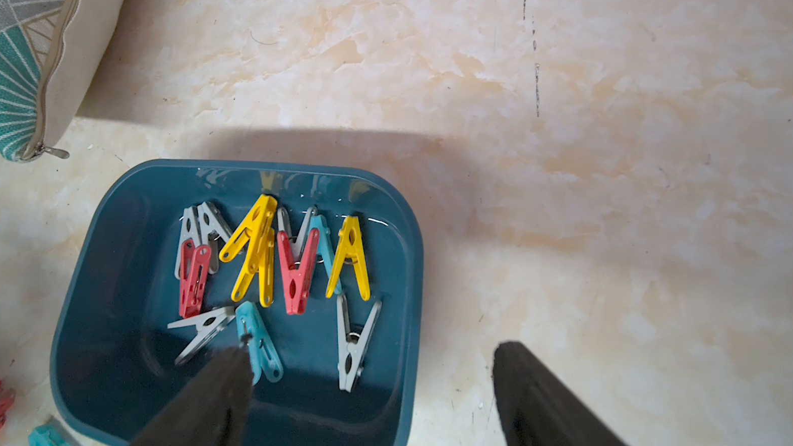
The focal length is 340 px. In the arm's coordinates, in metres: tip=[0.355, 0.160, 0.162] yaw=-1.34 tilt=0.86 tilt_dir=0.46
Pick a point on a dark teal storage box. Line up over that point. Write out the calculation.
Dark teal storage box: at (322, 434)
Where the gripper would land: (423, 343)
Gap right in the image ≈ -0.065 m
Gap up in the image ≈ -0.050 m
Image right, in the arm's axes = (cos(yaw), sin(yaw)) = (cos(-1.34), sin(-1.34)) = (0.229, -0.973)
Image up, in the arm's axes = (-sin(yaw), cos(yaw)) = (0.973, 0.229)
Move = gap right * image right + gap up * image up = -0.065 * (0.229, -0.973) + (-0.050) * (0.973, 0.229) = (-0.064, 0.052) m
Target = tip + move = (0.355, 0.160) + (-0.064, 0.052) = (0.291, 0.212) m
Distance to move = sqrt((-0.064)^2 + 0.052^2) = 0.082 m
Lined up already (within 0.02 m)? 0.082 >= 0.02, so no
